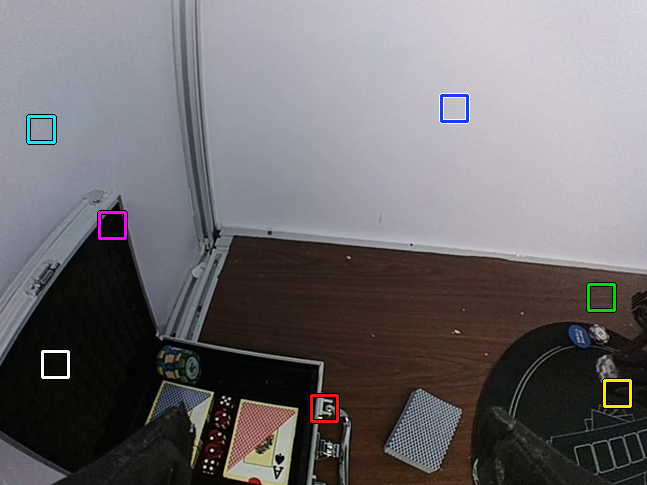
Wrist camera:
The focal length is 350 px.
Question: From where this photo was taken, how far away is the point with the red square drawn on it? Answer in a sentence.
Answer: The z-distance from the camera to the point with the red square drawn on it is 34.6 centimeters.

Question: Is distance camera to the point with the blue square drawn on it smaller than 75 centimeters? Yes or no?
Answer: yes

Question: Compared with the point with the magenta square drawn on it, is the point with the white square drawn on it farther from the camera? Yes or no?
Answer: no

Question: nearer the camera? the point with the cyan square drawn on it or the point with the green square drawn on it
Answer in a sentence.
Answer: Of the point with the cyan square drawn on it and the point with the green square drawn on it, the one in front from the camera's view is the point with the cyan square drawn on it.

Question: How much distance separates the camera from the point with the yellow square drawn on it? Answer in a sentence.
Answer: The point with the yellow square drawn on it lies at roughly 25.4 centimeters from the camera.

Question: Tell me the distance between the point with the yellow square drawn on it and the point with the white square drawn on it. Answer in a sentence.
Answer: The segment joining the point with the yellow square drawn on it and the point with the white square drawn on it has a length of 53.1 centimeters.

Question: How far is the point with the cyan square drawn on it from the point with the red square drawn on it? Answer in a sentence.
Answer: Taking depth into account, the point with the cyan square drawn on it and the point with the red square drawn on it are 38.1 centimeters apart.

